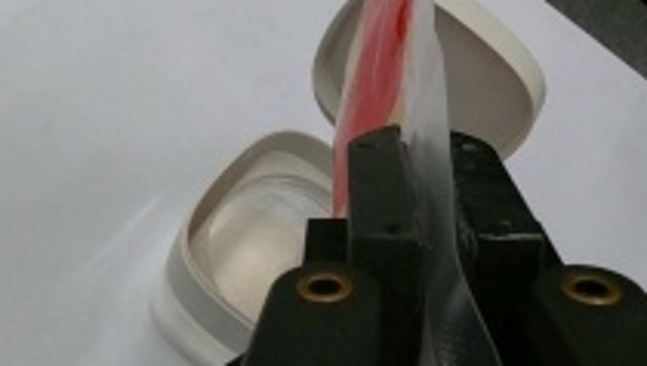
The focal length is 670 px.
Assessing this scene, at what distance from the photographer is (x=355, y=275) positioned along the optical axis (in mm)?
78

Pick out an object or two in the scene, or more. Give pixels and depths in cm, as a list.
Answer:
- jar (257, 247): 33.9 cm

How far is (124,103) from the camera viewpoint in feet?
1.134

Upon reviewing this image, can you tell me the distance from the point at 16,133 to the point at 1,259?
0.204 ft

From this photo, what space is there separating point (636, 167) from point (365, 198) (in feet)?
1.298

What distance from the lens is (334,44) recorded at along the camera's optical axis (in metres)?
0.237

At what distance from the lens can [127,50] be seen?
35.7cm

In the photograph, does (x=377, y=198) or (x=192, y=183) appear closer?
(x=377, y=198)

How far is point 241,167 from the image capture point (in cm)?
24.8

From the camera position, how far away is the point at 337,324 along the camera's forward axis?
2.74 inches

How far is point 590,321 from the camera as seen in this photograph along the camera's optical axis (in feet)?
0.223

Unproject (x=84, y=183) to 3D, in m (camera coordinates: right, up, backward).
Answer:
(-0.114, 0.000, -0.324)

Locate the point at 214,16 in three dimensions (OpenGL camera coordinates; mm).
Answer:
(-62, 94, -381)

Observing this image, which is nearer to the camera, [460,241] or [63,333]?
[460,241]

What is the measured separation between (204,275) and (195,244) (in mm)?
19

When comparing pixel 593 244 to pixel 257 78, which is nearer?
pixel 257 78

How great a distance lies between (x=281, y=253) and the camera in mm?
339

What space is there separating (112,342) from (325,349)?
25.9 cm
